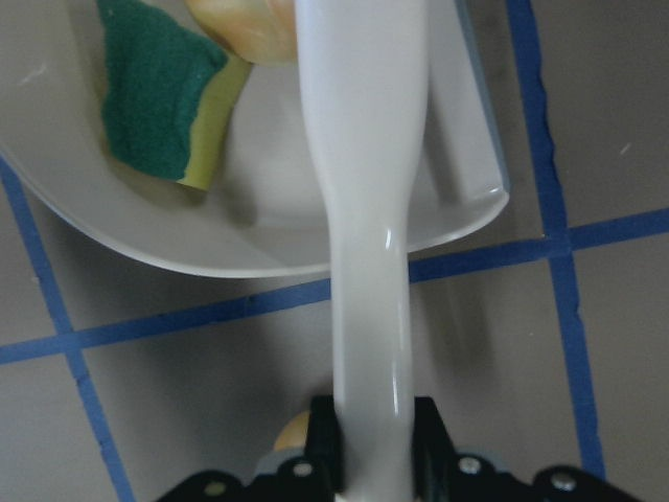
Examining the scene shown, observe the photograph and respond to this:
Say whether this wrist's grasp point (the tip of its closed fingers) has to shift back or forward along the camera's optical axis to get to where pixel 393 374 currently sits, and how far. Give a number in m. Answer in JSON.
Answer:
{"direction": "back", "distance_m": 0.027}

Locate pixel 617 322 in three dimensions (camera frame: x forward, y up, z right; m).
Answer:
(0.207, -0.032, 0.119)

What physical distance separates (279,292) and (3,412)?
0.18 metres

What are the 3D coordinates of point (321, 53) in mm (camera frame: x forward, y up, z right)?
(133, 53, -5)

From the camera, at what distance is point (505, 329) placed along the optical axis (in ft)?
0.70

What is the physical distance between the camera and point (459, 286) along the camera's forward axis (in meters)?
0.21

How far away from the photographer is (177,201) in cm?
21.2

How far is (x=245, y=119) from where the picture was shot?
0.667 ft

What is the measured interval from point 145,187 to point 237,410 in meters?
0.12

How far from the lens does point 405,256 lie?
0.14 metres

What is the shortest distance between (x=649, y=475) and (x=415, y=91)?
209 millimetres

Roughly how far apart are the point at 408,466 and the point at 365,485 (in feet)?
0.04

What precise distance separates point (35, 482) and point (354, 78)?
11.39 inches

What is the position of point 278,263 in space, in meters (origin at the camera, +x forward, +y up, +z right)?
(0.204, -0.006, -0.026)

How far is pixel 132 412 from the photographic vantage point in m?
0.25

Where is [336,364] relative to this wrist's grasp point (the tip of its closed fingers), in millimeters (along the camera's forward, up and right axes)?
(-23, 27, -12)

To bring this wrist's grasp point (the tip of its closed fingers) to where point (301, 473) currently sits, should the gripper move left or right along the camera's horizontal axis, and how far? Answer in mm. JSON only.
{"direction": "left", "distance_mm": 20}

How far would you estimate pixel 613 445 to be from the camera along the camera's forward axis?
8.64 inches

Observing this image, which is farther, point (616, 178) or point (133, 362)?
point (133, 362)

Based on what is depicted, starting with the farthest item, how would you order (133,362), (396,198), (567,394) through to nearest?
(133,362) → (567,394) → (396,198)

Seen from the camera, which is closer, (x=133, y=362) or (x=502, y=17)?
(x=502, y=17)

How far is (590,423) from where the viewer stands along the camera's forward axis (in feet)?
0.72

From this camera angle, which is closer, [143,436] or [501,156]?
[501,156]

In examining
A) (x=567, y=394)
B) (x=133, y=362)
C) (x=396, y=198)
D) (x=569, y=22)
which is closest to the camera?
(x=396, y=198)

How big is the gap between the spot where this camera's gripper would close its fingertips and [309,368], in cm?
7.5

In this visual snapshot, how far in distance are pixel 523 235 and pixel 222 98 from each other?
0.14m

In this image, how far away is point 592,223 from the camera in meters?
0.20
